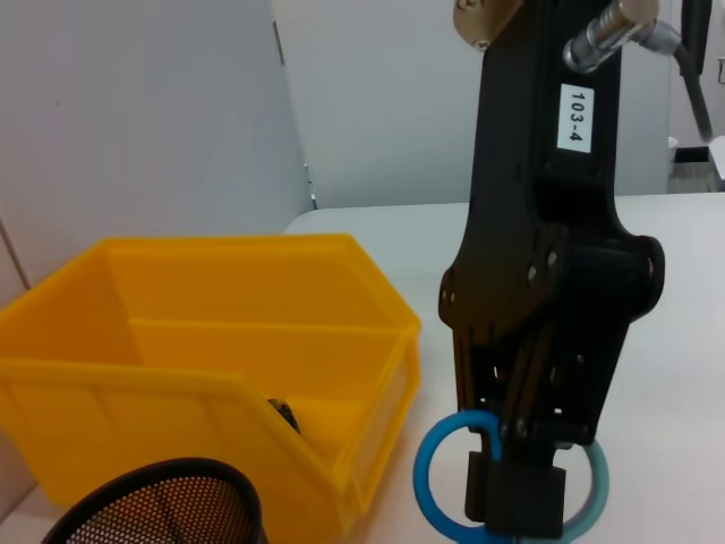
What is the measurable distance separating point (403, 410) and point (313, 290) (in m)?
0.090

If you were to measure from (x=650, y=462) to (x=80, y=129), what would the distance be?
412mm

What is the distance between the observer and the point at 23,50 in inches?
16.99

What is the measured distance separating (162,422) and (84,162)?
0.757 ft

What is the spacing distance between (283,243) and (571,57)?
0.241 metres

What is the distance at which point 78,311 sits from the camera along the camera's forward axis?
441mm

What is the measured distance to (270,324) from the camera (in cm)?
44.5

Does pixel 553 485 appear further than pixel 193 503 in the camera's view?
No

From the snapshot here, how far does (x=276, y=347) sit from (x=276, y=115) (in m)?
0.367

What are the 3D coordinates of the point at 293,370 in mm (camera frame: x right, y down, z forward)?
(-40, 63, 454)

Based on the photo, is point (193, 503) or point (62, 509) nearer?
point (193, 503)

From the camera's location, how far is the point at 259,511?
0.245 metres

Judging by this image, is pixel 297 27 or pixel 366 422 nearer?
pixel 366 422

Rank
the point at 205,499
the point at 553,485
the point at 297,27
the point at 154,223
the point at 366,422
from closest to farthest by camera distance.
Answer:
the point at 553,485 < the point at 205,499 < the point at 366,422 < the point at 154,223 < the point at 297,27

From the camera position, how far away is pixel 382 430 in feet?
1.198

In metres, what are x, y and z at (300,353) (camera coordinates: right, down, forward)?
(-0.035, 0.051, 0.445)

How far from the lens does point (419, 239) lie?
0.664 meters

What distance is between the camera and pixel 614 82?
206 mm

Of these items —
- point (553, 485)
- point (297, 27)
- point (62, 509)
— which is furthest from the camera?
point (297, 27)

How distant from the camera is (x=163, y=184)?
0.563 meters

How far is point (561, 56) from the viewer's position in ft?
0.672

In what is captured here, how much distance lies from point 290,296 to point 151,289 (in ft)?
0.337

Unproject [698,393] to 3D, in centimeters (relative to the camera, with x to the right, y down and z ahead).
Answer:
(20.0, 7.0, 40.7)
